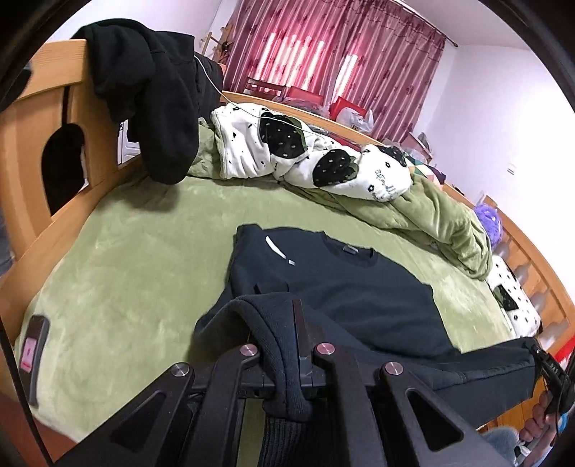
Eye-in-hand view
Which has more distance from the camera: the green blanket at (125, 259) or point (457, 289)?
Point (457, 289).
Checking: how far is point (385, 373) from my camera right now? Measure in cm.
6.4 cm.
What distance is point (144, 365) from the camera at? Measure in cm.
21.3 cm.
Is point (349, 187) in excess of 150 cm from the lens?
No.
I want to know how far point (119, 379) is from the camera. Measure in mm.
180 mm.
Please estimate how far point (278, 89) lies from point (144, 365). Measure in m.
2.348 m.
